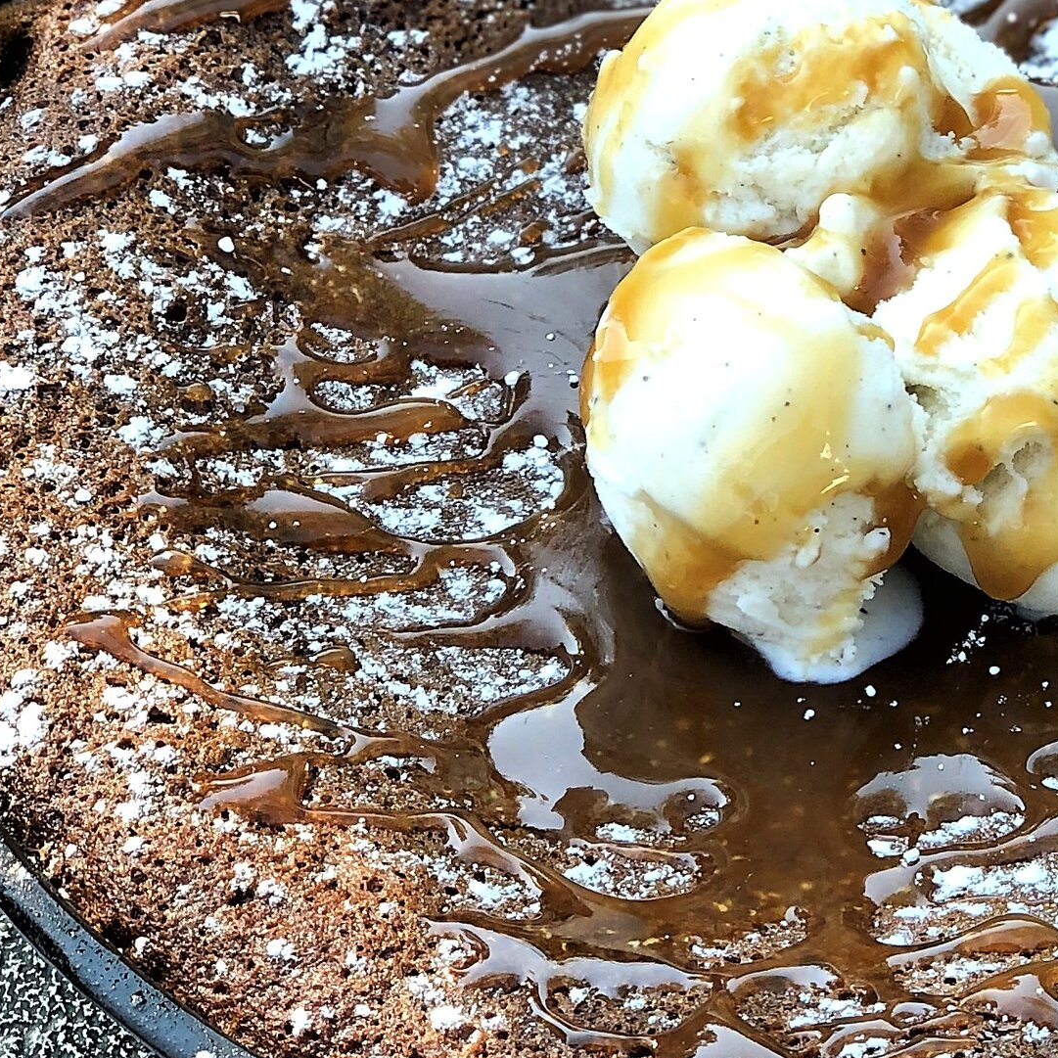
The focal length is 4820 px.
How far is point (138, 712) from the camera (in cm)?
54.2
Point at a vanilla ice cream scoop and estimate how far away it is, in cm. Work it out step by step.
Pixel: (804, 106)
Edges: (588, 122), (1035, 90)
Apparent span = √((1035 − 588)² + (122 − 90)²) = 448 px
Actual span ≈ 5.3 cm
Distance from the camera = focal length × actual span / apparent span = 4820 × 5.3 / 448 = 57.0 cm
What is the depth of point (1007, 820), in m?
0.55
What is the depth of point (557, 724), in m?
0.56
